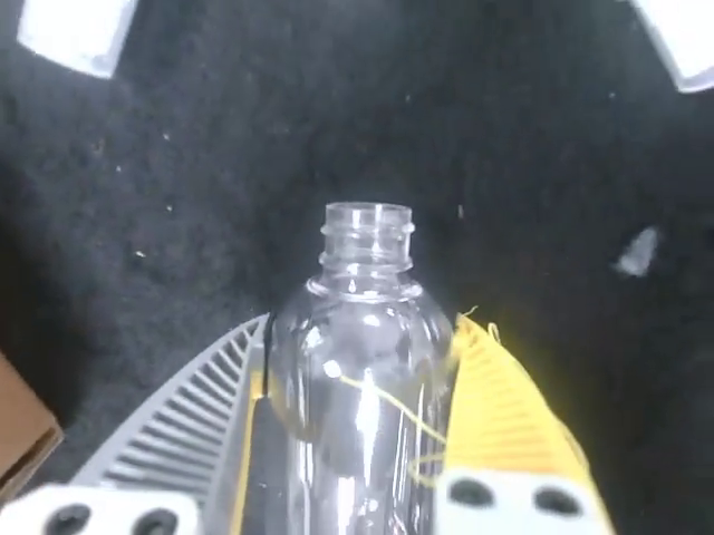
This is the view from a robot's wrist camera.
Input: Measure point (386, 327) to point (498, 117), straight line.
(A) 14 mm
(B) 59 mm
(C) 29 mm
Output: (B)
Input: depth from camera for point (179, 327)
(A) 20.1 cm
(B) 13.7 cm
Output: (B)
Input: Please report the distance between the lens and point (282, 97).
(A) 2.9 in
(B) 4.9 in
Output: (B)
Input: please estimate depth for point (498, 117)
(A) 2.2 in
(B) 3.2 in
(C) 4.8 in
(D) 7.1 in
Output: (C)
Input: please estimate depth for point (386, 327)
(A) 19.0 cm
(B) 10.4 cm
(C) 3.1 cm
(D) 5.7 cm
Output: (B)
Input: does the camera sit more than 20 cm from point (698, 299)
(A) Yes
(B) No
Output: (B)
